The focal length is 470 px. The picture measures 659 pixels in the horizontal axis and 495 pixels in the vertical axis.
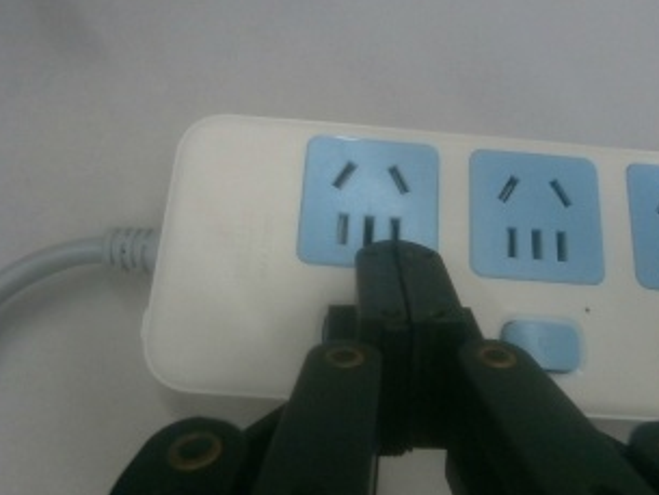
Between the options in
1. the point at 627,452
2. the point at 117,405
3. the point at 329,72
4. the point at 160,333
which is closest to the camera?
the point at 627,452

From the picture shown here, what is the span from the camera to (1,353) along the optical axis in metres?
0.133

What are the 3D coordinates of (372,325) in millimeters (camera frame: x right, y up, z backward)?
(7, -13, -78)

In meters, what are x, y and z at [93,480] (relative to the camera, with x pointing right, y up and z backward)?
(-0.062, -0.062, -0.125)

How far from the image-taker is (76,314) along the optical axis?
0.136 metres

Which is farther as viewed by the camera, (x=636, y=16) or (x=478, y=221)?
(x=636, y=16)

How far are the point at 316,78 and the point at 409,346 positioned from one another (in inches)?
4.35

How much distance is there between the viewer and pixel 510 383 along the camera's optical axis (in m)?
0.065

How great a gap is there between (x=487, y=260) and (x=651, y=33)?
0.126m

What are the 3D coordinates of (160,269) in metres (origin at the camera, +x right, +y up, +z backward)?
(-0.039, -0.005, -0.111)

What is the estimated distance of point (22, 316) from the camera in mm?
136

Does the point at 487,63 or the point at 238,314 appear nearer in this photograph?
the point at 238,314

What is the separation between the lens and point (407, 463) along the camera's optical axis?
12.7 cm

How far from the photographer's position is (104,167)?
0.488 feet

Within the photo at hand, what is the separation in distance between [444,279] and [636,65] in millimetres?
138

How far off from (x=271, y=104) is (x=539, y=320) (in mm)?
105

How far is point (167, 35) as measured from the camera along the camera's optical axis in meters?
0.161

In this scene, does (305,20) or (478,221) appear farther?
(305,20)

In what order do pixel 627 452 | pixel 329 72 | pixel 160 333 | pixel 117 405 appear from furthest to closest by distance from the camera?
pixel 329 72 > pixel 117 405 > pixel 160 333 > pixel 627 452

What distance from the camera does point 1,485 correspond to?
12.4 cm

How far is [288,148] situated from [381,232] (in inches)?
1.27

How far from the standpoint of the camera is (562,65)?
162 mm

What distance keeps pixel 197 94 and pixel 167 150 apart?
22mm
